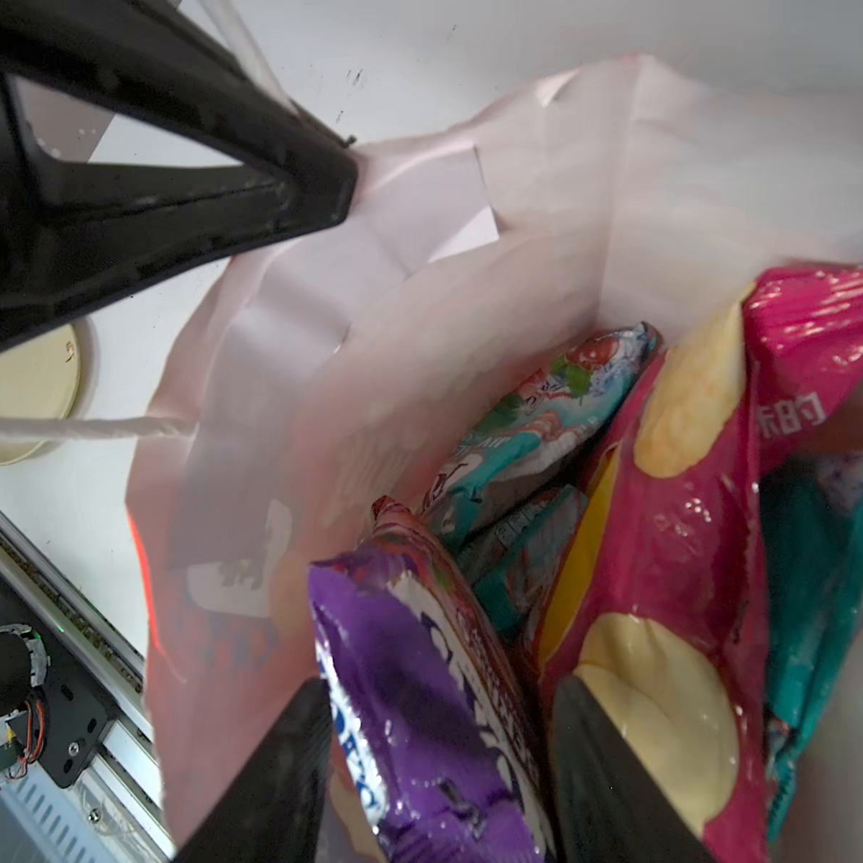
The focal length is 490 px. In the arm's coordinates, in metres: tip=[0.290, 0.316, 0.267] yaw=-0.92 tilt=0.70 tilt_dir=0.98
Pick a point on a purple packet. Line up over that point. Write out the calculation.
Purple packet: pixel (404, 754)
Spot straight below the gripper: (451, 683)
Gap right in the image ≈ -0.007 m
Gap up in the image ≈ -0.009 m
Image right, in the arm's axes = (cos(yaw), sin(yaw)) = (cos(-0.92), sin(-0.92)) = (0.606, -0.796)
Image up, in the arm's axes = (-sin(yaw), cos(yaw)) = (0.796, 0.606)
Move = gap right * image right + gap up * image up = -0.007 * (0.606, -0.796) + (-0.009) * (0.796, 0.606) = (-0.011, 0.000) m
New position = tip + move = (0.290, 0.316) + (-0.011, 0.000) = (0.279, 0.316) m
Distance to move = sqrt((-0.011)^2 + 0.000^2) = 0.011 m
Lined up already (within 0.02 m)? 0.011 < 0.02, so yes
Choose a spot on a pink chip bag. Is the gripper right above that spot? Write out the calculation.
Pink chip bag: pixel (726, 462)
Spot straight below the gripper: (451, 683)
Gap right in the image ≈ 0.065 m
Gap up in the image ≈ 0.045 m
Image right, in the arm's axes = (cos(yaw), sin(yaw)) = (cos(-0.92), sin(-0.92)) = (0.606, -0.796)
Image up, in the arm's axes = (-sin(yaw), cos(yaw)) = (0.796, 0.606)
Move = gap right * image right + gap up * image up = 0.065 * (0.606, -0.796) + 0.045 * (0.796, 0.606) = (0.075, -0.024) m
New position = tip + move = (0.290, 0.316) + (0.075, -0.024) = (0.365, 0.292) m
Distance to move = sqrt(0.075^2 + (-0.024)^2) = 0.079 m
Lined up (within 0.02 m)? 0.079 >= 0.02, so no
